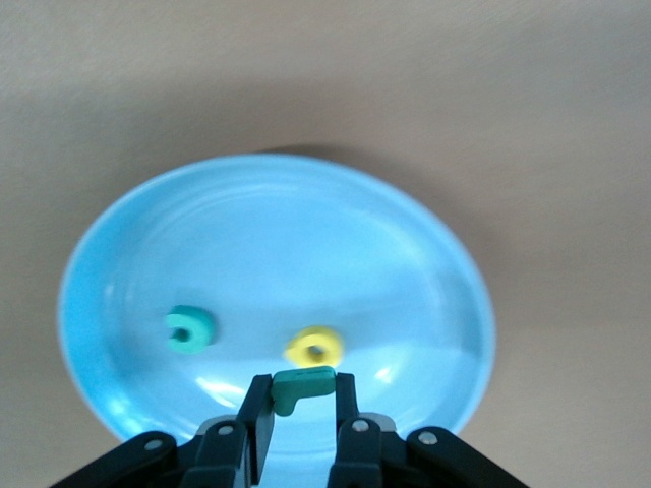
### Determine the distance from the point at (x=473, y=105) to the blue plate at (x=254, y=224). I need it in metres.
0.104 m

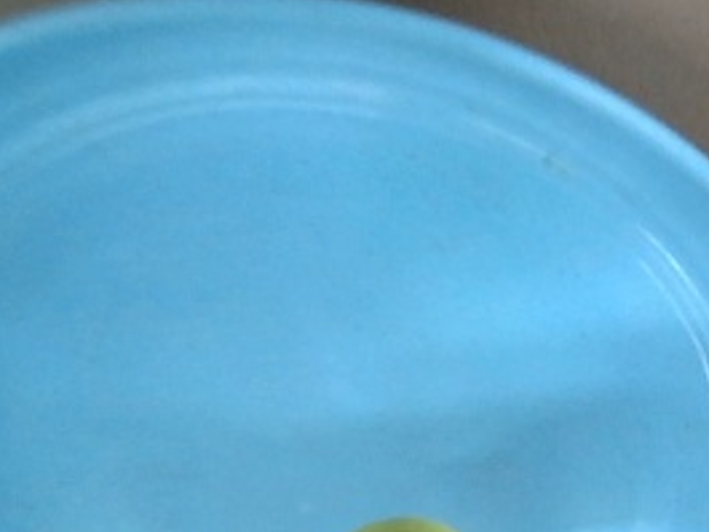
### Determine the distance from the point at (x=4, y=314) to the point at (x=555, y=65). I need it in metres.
0.101 m

